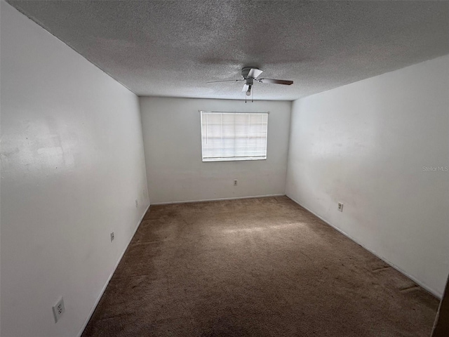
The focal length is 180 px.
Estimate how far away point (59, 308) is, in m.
1.210
